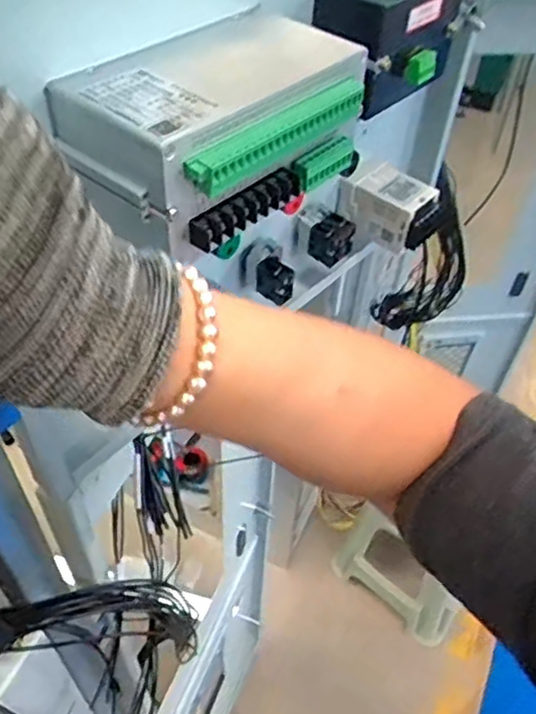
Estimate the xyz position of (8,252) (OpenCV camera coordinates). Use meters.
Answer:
(-0.062, -0.025, 0.157)

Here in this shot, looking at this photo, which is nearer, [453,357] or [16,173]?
[16,173]

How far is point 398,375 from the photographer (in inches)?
11.78

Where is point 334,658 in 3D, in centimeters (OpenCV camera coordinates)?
(20.2, 91.8, 195.8)

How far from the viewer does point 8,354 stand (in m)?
0.17

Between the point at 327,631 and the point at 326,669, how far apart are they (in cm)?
11.1

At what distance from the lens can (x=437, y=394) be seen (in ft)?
1.02

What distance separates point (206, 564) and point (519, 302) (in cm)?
136.9

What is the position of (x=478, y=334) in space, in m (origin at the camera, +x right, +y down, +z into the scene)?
(0.756, -0.079, 2.317)

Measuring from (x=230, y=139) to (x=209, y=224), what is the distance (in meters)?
0.04

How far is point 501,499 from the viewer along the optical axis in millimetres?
282

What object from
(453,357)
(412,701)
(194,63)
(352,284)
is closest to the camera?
(194,63)

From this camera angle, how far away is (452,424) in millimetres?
306

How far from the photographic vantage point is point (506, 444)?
0.29m

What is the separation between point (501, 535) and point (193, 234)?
0.20 meters

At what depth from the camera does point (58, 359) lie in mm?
182

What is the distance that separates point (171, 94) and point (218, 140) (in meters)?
0.03

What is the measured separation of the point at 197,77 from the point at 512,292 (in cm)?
202.1

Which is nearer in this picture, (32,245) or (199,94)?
(32,245)

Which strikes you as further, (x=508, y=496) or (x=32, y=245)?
(x=508, y=496)

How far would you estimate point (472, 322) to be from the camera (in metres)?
2.25

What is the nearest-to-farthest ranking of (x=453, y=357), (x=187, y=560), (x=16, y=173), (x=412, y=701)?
(x=16, y=173) → (x=412, y=701) → (x=187, y=560) → (x=453, y=357)

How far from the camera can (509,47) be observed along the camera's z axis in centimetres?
187.3
